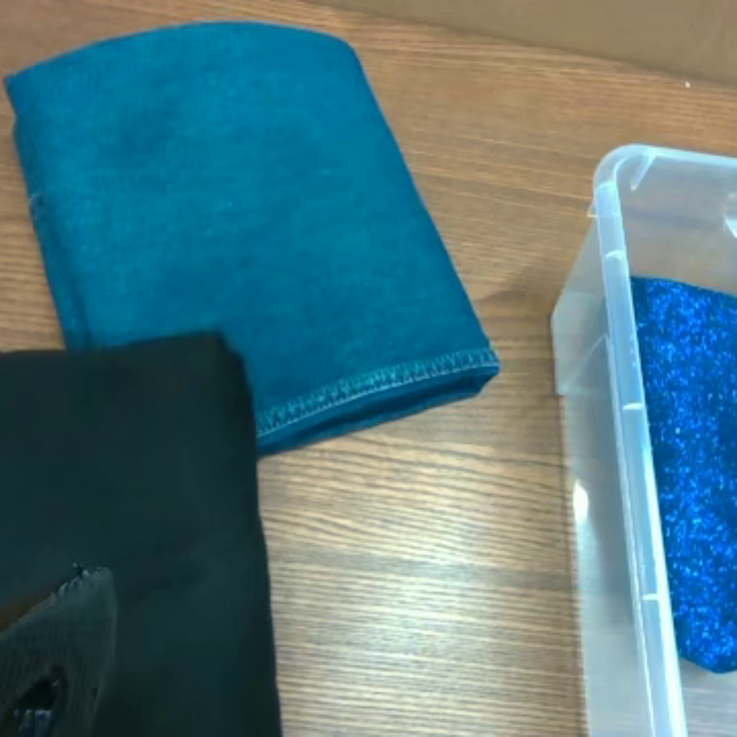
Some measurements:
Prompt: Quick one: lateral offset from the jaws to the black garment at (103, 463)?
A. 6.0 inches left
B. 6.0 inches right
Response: A

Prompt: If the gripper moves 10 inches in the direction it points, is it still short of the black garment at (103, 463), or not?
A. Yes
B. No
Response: B

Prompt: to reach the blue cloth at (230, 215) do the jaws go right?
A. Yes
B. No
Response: B

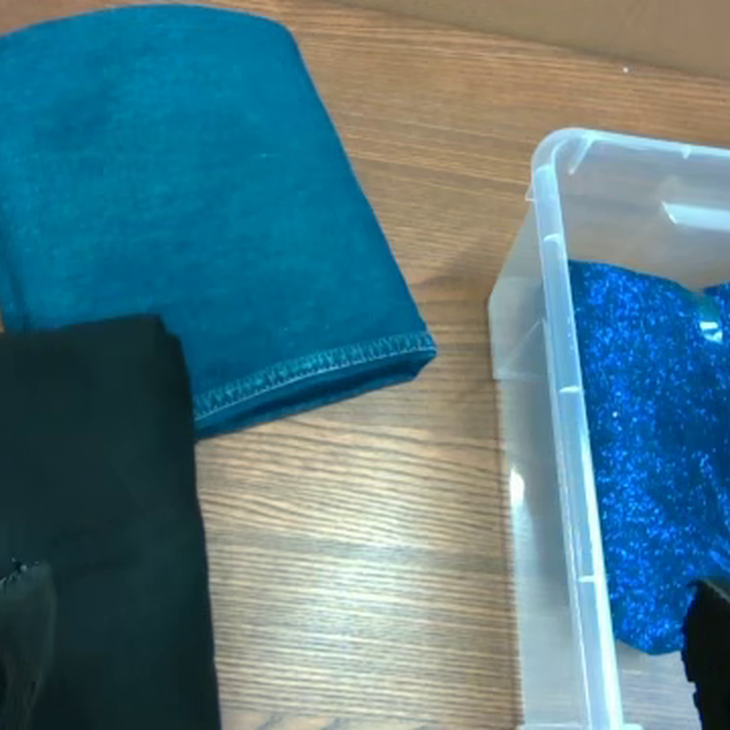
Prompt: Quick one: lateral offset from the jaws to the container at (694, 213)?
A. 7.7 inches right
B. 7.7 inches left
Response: A

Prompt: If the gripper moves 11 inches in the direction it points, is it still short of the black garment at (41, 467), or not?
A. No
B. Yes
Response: A

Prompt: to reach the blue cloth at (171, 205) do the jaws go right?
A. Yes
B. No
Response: B

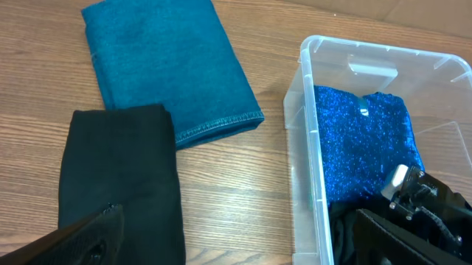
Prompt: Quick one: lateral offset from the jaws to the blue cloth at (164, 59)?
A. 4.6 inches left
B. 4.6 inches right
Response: A

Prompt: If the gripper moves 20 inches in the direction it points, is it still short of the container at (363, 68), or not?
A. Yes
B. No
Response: B

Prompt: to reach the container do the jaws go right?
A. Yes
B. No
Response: A

